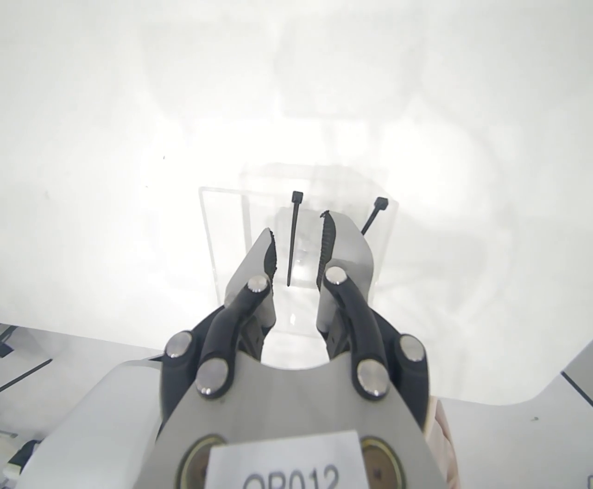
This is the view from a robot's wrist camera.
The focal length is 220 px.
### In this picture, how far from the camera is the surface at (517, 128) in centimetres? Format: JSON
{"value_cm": 10.6}

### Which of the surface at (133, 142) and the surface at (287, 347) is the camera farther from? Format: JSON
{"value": "surface at (287, 347)"}

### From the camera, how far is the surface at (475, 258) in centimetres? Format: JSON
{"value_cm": 14.0}

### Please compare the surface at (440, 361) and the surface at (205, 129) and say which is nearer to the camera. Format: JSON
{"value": "surface at (205, 129)"}

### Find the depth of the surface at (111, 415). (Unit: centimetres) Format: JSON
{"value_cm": 35.4}

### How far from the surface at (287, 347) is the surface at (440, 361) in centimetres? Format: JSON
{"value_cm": 13.7}

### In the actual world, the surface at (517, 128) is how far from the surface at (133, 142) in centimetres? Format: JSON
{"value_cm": 22.3}

